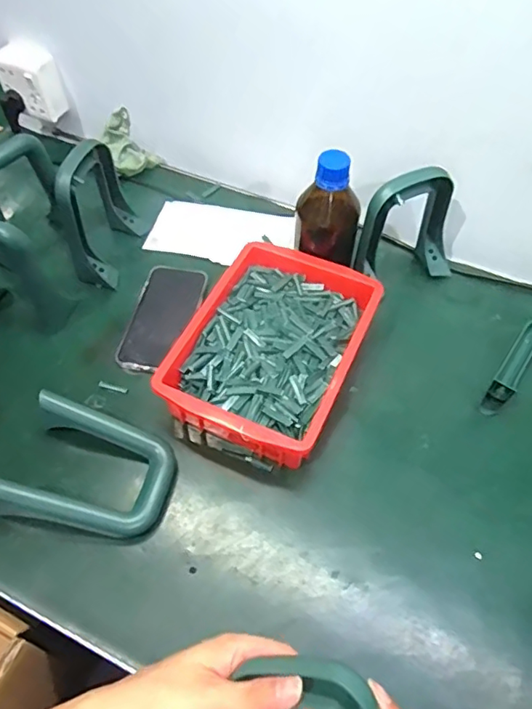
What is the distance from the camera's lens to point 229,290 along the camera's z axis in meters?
0.648

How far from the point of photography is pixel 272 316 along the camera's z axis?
0.640 metres

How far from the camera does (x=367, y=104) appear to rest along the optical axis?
671 millimetres

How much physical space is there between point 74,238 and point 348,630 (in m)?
0.546

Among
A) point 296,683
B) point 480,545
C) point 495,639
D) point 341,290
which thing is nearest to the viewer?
point 296,683

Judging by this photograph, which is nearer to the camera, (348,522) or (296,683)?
(296,683)

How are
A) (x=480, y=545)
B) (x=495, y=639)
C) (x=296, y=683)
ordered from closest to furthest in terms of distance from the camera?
1. (x=296, y=683)
2. (x=495, y=639)
3. (x=480, y=545)

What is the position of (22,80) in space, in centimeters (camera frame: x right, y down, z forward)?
(-37.8, -42.4, 83.8)

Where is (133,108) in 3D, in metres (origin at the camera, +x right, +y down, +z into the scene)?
(-0.208, -0.386, 0.848)

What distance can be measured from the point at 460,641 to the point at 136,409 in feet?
1.335

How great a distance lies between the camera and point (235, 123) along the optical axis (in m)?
0.815

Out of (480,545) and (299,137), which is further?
(299,137)

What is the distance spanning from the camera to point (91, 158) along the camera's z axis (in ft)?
2.173

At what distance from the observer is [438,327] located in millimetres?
700

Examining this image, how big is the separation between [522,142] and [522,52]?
9.5 cm

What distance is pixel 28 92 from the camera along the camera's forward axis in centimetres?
84.0

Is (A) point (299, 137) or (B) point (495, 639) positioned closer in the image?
(B) point (495, 639)

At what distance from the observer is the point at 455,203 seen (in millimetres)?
697

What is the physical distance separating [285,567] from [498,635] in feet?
0.659

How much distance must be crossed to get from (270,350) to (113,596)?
296 millimetres

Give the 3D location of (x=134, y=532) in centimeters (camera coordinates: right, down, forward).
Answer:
(-13.1, 17.6, 53.5)

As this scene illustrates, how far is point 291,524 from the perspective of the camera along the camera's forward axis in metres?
0.553

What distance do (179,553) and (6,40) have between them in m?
0.807
